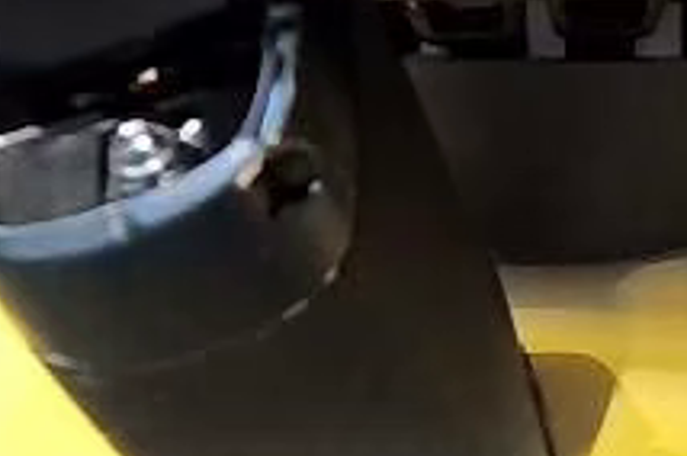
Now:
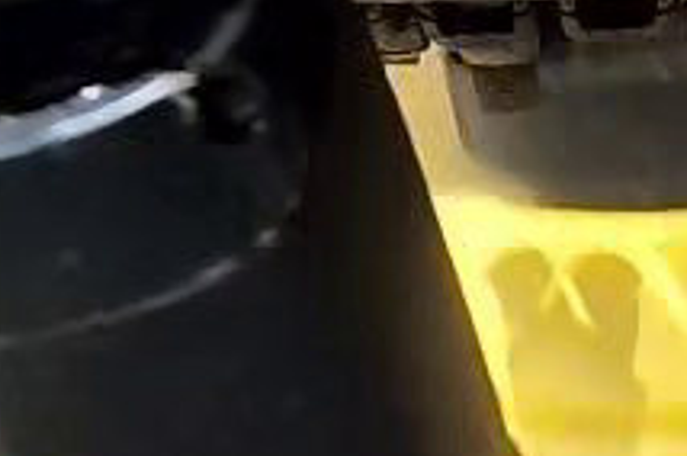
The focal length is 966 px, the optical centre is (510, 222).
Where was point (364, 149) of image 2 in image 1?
on the gripper
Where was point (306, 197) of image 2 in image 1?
on the gripper
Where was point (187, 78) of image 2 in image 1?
moved
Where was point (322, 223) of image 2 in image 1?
on the gripper
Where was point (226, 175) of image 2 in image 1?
on the gripper
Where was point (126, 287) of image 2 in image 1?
on the gripper
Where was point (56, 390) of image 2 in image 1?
on the gripper
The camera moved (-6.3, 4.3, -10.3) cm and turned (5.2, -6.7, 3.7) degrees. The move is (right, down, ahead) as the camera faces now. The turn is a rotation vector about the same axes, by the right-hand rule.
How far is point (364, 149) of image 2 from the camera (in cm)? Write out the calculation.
In image 1: it moves with the camera, so can't triangulate
Depth by eye ≈ 7.0 cm
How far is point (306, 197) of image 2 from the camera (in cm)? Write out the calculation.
In image 1: it moves with the camera, so can't triangulate
Depth by eye ≈ 6.6 cm
